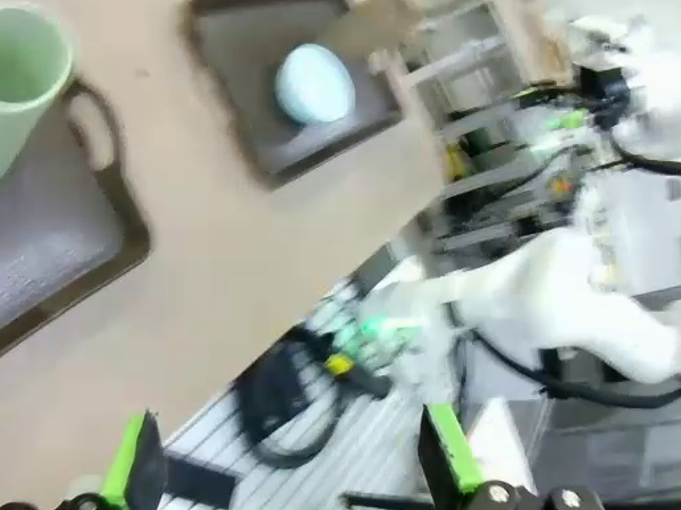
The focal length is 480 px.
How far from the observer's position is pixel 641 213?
2.03 metres

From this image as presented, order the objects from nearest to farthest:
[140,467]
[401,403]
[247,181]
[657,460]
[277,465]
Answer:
[140,467]
[247,181]
[277,465]
[401,403]
[657,460]

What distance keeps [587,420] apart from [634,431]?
15.72 inches

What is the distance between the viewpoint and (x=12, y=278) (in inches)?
13.88

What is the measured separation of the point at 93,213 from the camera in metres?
0.43

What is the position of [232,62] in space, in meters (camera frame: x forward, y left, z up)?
(0.602, 0.143, 0.260)

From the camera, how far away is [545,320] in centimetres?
70.0

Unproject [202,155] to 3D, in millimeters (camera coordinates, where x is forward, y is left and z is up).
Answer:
(545, 161, 119)

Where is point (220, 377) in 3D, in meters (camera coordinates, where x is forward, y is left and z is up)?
(0.501, 0.131, -0.133)

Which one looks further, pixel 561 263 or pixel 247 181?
pixel 561 263

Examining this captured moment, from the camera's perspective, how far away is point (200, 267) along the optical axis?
0.51 meters

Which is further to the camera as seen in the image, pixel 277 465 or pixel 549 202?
pixel 549 202

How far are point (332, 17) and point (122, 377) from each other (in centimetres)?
69.1

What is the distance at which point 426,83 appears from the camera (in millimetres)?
2880

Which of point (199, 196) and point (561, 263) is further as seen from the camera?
point (561, 263)

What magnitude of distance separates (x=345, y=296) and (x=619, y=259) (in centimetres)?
176.1

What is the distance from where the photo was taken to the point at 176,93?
1.746 ft

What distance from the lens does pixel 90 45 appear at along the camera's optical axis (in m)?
0.46

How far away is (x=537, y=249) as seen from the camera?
0.81m

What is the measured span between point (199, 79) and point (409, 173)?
441 mm

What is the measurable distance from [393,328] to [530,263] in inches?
11.54

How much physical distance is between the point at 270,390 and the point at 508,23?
192.6cm

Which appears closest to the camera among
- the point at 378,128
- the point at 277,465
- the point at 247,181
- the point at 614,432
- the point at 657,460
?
the point at 247,181
